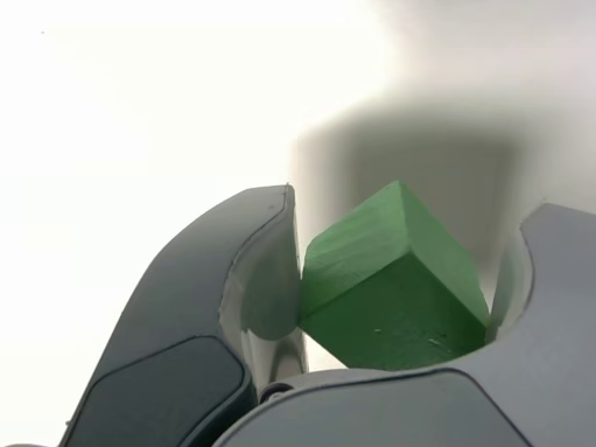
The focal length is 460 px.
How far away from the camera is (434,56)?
0.169 metres

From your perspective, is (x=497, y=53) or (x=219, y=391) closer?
(x=219, y=391)

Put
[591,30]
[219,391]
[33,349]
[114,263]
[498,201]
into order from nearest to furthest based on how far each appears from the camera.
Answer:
[219,391] → [591,30] → [498,201] → [114,263] → [33,349]

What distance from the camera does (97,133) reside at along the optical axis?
8.02 inches

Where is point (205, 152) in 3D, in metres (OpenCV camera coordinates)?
(-0.041, -0.031, 0.202)

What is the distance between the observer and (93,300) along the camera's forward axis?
262 mm

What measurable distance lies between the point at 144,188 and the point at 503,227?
166 mm

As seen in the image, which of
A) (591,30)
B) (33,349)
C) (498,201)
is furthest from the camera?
(33,349)

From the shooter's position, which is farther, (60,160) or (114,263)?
(114,263)

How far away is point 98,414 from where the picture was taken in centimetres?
6.5

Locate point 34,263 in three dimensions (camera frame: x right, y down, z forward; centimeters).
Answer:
(-14.8, 2.2, 25.2)

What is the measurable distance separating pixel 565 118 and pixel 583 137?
0.011 metres

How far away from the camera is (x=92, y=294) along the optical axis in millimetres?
259

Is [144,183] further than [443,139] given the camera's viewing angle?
Yes

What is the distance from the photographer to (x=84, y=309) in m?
0.267

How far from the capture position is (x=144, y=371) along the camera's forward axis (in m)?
0.070

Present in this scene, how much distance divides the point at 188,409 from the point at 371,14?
14.8cm

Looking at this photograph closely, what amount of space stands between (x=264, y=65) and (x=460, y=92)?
7.6 cm

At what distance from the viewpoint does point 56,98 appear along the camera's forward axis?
0.647 ft

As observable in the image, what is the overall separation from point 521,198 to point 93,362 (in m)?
0.269

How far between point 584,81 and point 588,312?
0.134 m

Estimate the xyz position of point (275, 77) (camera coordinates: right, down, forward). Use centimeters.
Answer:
(-0.9, -5.7, 18.0)

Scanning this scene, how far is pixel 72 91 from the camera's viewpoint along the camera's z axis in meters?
0.195
